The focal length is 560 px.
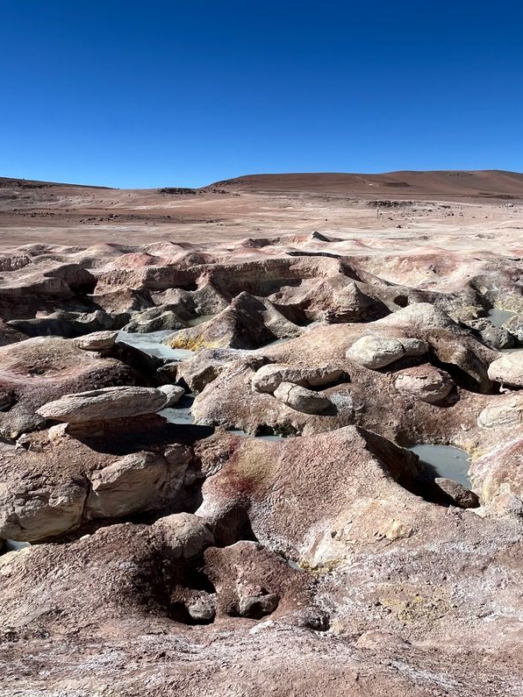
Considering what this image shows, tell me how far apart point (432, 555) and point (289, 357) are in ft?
18.2

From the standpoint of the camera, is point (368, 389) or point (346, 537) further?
point (368, 389)

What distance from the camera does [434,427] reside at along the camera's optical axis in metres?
8.41

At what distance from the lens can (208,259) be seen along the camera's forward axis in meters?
19.9

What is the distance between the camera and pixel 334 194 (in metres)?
72.3

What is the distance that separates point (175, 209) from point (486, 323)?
4553 centimetres

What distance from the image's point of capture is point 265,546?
19.1ft

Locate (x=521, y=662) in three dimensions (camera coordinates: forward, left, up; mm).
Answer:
(3383, -1562, -1884)

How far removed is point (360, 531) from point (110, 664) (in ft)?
9.11

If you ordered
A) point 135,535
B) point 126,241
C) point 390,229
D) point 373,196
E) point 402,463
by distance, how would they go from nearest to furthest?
point 135,535, point 402,463, point 126,241, point 390,229, point 373,196

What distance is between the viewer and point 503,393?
370 inches

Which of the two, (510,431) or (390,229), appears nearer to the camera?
(510,431)

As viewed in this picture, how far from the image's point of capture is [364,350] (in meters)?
9.21

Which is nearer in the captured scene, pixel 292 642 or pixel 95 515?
pixel 292 642

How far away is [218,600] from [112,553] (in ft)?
3.47

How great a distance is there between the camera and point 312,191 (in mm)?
77745

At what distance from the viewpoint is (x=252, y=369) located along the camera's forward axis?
947 centimetres

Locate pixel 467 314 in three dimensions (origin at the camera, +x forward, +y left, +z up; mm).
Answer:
(16182, -5928, 989)

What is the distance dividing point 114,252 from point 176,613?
63.9 feet

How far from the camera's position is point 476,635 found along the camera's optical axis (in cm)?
395

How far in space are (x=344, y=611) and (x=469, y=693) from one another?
165 cm

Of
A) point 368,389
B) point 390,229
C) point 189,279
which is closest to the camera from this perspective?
point 368,389

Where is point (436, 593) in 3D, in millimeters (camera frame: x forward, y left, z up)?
(4541, -1410, -1977)
